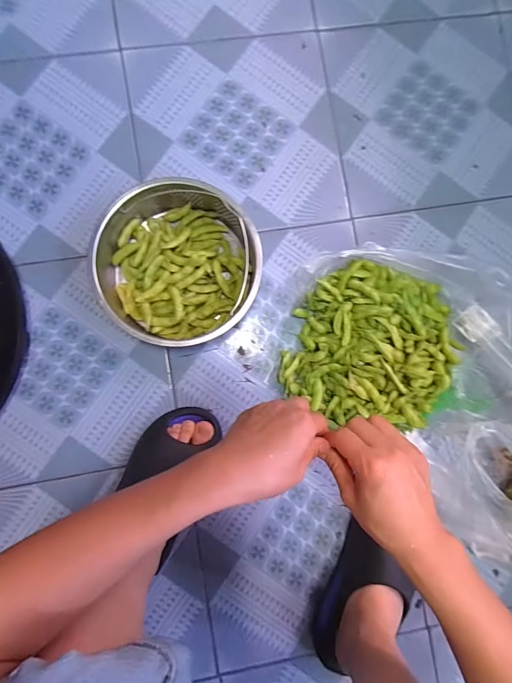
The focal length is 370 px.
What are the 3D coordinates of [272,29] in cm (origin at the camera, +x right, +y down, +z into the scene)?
(2.5, -47.8, 56.5)

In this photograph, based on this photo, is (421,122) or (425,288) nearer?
(425,288)

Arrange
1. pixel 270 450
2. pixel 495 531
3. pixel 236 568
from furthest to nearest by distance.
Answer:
pixel 236 568
pixel 495 531
pixel 270 450

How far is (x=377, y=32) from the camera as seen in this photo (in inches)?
22.71

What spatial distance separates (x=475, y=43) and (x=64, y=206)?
68.6 cm

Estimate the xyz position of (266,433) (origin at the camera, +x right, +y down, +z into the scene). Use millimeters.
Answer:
(8, 76, 303)

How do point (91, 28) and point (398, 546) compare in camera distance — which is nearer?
point (398, 546)

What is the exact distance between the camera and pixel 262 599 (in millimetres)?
518

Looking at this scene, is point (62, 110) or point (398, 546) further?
point (62, 110)

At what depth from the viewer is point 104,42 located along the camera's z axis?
548mm

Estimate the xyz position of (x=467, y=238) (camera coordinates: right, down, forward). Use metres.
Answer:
(0.325, -0.158, 0.567)

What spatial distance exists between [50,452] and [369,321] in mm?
473

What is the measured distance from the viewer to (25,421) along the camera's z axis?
0.508m

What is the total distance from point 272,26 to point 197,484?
663mm

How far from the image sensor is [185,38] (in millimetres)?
557

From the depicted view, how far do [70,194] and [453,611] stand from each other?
0.641m

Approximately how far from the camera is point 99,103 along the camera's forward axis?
54.3 centimetres

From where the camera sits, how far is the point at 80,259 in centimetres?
52.7

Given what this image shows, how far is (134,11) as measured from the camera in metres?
0.555

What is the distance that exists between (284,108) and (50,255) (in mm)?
411

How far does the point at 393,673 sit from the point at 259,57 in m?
0.783

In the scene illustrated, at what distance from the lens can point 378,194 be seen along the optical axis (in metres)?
0.565

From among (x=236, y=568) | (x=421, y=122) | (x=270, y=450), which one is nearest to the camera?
(x=270, y=450)
